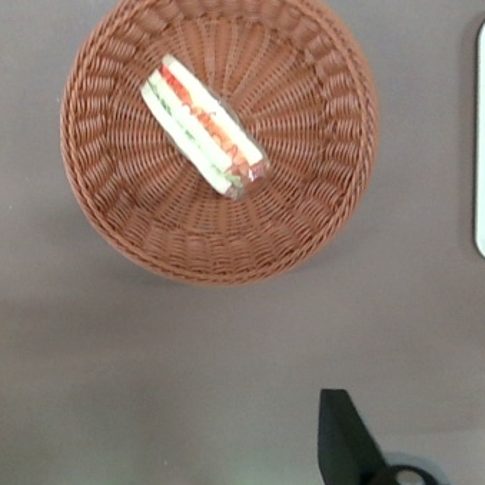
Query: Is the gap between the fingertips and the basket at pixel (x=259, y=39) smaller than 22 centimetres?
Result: no
